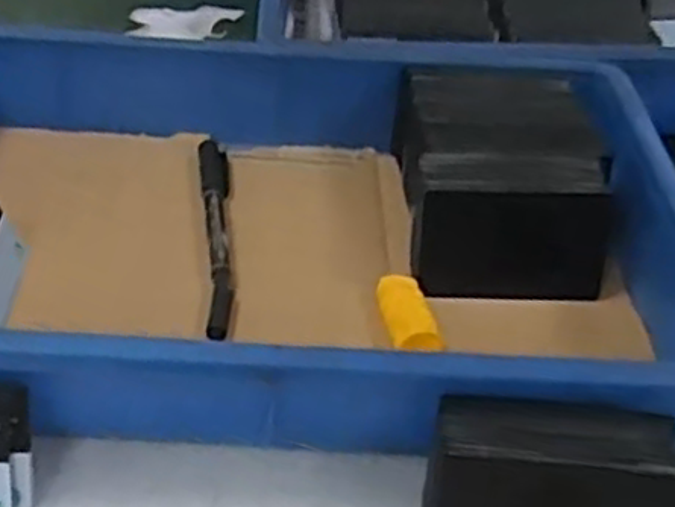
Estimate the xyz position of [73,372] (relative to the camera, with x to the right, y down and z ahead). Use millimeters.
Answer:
(-97, 44, 353)

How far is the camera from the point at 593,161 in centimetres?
47.3

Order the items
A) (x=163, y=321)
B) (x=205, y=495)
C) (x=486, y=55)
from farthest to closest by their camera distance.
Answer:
(x=486, y=55) → (x=163, y=321) → (x=205, y=495)

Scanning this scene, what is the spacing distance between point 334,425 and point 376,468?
0.030 meters

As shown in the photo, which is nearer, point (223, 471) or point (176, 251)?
point (223, 471)

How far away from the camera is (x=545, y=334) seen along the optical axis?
0.447m

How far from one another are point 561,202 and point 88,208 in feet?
0.744

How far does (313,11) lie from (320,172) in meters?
0.188

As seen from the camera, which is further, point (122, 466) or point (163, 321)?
point (163, 321)

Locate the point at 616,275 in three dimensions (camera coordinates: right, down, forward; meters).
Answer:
(0.134, 0.011, 0.493)

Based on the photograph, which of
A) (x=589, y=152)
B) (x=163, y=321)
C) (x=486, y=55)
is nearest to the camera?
(x=163, y=321)

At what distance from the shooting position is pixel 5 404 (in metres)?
0.358

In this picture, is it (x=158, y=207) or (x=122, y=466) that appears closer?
(x=122, y=466)

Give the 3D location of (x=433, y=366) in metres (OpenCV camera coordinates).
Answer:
(0.035, 0.041, 0.366)

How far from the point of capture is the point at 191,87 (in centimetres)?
53.7

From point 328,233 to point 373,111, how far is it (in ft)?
0.309

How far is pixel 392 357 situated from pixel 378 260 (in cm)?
13.2

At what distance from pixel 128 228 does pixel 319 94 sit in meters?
0.139

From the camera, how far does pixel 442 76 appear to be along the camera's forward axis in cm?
52.5

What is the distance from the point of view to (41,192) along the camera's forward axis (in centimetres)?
49.1

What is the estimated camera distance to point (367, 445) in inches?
15.84

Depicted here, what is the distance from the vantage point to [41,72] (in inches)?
20.34

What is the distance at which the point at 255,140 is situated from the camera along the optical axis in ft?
1.816
